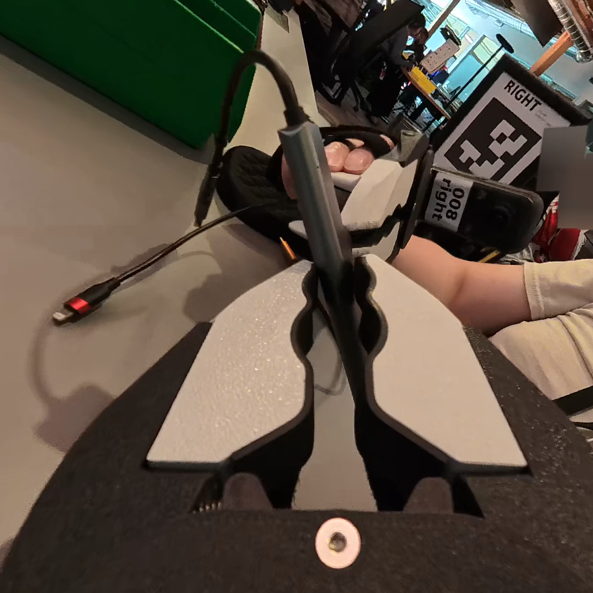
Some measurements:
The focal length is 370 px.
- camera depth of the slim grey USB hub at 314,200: 0.112 m
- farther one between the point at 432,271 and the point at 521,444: the point at 432,271
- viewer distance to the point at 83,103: 0.307 m
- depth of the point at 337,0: 1.801 m
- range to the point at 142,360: 0.205 m
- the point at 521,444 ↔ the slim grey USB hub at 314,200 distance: 0.083 m
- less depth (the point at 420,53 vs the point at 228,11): the point at 228,11
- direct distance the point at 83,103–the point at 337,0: 2.051 m
